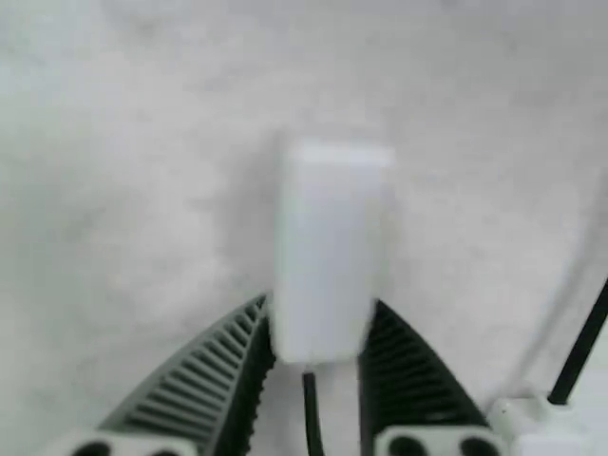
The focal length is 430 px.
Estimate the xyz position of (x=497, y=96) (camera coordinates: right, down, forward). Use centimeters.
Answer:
(5.0, -3.1, 10.7)

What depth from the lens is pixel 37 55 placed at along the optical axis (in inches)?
3.89

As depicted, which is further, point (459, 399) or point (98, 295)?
point (98, 295)

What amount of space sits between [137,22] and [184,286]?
2.80 inches

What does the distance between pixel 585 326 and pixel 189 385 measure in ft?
0.416

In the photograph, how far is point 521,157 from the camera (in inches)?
4.49

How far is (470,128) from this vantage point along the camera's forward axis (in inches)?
4.35

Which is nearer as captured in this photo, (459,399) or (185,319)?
(459,399)

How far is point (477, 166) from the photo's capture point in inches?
4.53

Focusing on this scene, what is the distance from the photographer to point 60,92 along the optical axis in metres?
0.103

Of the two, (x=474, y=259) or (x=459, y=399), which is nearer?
(x=459, y=399)

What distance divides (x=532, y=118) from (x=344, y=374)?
97 mm

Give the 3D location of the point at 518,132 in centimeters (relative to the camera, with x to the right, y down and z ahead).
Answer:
(5.7, -2.3, 11.1)

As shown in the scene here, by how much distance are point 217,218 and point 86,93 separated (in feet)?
0.144

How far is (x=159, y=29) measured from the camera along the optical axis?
0.322ft

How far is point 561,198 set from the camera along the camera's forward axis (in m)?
0.120

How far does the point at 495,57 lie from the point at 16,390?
0.174m

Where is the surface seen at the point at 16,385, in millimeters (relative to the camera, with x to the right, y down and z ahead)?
(-92, 53, 143)

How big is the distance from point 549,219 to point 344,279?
0.204 feet

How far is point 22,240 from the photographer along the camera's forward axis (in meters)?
0.119

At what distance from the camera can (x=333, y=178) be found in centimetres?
10.4
